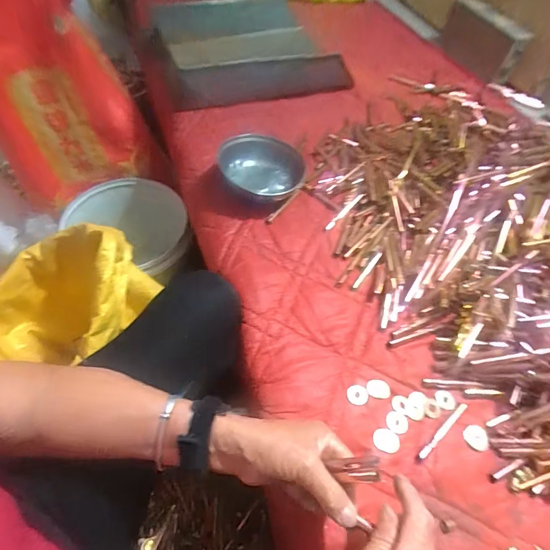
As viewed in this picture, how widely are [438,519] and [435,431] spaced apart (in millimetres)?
84

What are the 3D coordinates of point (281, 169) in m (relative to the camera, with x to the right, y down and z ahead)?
(0.012, -0.189, 0.632)

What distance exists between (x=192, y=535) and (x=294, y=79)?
0.886 meters

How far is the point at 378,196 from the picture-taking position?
580 mm

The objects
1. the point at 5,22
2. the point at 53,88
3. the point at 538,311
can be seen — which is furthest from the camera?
the point at 53,88

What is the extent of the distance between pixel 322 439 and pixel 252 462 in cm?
6.9

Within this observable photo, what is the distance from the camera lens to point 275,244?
0.541 meters

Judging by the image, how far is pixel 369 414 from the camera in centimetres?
40.9

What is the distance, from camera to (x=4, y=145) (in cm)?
76.7

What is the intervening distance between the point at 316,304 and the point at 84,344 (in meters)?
0.323

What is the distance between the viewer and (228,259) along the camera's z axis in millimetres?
519

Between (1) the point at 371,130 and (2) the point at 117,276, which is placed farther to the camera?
(1) the point at 371,130

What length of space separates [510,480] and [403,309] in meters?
0.218

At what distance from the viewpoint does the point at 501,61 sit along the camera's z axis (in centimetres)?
85.0

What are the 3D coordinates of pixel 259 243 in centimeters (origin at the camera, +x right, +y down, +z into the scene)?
(-2.3, -4.8, 53.7)

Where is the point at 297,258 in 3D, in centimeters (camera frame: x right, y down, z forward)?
(3.5, -2.6, 53.5)

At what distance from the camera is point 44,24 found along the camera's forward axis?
614mm

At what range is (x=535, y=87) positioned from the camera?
86.4 centimetres

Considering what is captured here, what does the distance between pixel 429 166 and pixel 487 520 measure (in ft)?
1.740

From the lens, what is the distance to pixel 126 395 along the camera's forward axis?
338 millimetres

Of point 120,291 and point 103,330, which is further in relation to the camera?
point 120,291

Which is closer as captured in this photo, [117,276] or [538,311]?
[538,311]

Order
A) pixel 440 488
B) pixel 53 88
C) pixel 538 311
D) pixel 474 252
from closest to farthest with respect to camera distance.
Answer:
pixel 440 488
pixel 538 311
pixel 474 252
pixel 53 88
